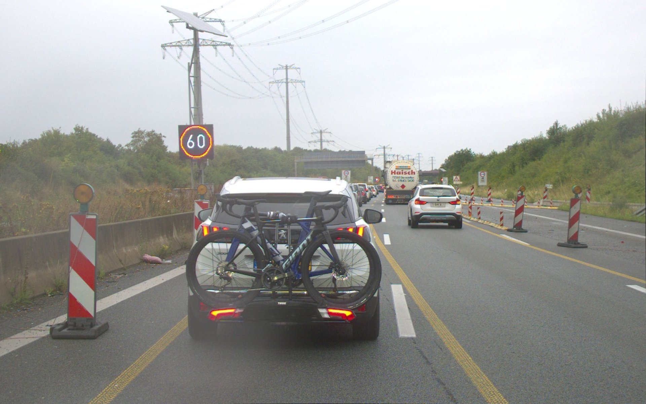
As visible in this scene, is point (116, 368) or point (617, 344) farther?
point (617, 344)

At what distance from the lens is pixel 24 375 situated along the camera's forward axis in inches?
359

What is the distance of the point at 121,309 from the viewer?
541 inches

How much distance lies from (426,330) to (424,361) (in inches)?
78.1

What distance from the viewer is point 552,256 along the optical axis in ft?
80.6

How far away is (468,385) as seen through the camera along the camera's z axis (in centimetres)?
875

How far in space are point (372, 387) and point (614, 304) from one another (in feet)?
21.9

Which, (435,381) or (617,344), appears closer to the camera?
(435,381)

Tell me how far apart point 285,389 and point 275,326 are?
1.77 ft

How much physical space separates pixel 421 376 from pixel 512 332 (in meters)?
2.98

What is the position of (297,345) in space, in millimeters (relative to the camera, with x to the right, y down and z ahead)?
(-210, 1327, 10420)

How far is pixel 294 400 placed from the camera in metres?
8.15

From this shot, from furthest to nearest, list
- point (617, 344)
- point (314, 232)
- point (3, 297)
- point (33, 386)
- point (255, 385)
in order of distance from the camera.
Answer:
point (3, 297), point (617, 344), point (314, 232), point (255, 385), point (33, 386)

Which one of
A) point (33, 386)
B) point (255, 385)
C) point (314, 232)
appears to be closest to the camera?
point (33, 386)

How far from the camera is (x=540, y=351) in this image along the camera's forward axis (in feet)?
34.4

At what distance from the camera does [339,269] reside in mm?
10186

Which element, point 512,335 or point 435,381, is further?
point 512,335

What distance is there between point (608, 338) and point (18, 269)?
7.11 metres

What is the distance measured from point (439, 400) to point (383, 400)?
39 centimetres

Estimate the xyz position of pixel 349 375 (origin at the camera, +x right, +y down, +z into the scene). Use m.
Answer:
(0.23, 1.43, 9.35)

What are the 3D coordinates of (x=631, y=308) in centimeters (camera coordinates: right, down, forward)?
(384, 135, 1426)

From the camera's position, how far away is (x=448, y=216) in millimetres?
38872

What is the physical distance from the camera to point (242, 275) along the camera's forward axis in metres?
9.74
